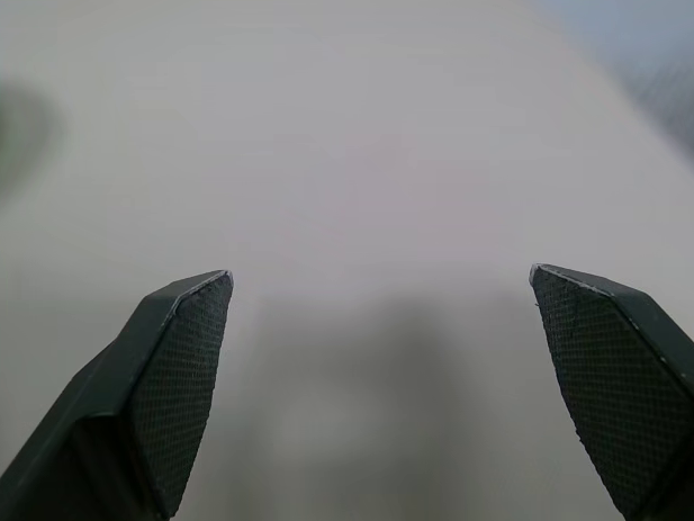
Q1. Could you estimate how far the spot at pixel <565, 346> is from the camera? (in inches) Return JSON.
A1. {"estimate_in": 3.5}

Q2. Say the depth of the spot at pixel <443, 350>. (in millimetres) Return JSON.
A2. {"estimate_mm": 108}

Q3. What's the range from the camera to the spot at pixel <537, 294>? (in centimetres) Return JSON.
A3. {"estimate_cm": 10.0}

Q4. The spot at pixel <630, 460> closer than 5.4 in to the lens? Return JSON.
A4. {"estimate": true}

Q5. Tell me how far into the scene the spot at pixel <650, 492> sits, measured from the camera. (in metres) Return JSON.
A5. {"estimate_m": 0.064}

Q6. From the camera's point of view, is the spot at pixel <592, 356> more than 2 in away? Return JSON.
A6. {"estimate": true}

